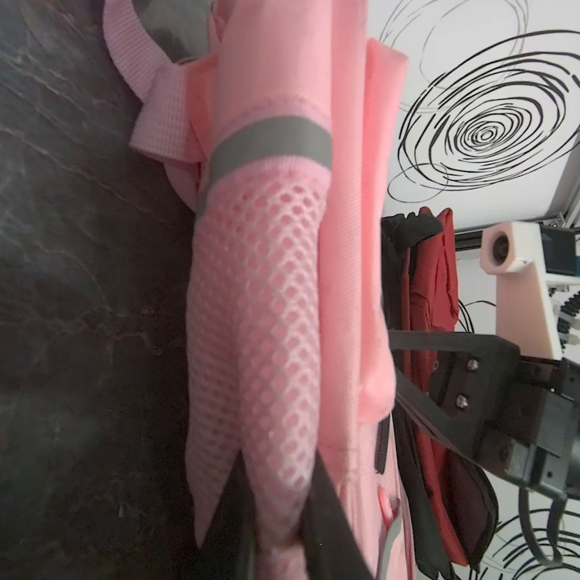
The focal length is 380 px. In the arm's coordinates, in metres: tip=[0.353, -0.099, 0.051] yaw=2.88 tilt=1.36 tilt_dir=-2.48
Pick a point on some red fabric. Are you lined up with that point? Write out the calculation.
Red fabric: at (431, 290)
Going straight down, the gripper lands at: (129, 455)
Offset right in the image: about 0.353 m
Offset up in the image: about 0.143 m
Image right, in the arm's axes = (cos(yaw), sin(yaw)) = (cos(2.88), sin(2.88)) = (-0.966, 0.259)
Image up, in the arm's axes = (-sin(yaw), cos(yaw)) = (-0.259, -0.966)
Move = offset right * image right + offset up * image up = 0.353 * (-0.966, 0.259) + 0.143 * (-0.259, -0.966) = (-0.378, -0.047) m
New position = tip + move = (0.353, -0.099) + (-0.378, -0.047) = (-0.025, -0.146) m
Distance to move = sqrt((-0.378)^2 + (-0.047)^2) = 0.381 m
Lined up (within 0.02 m)? 0.381 >= 0.02, so no
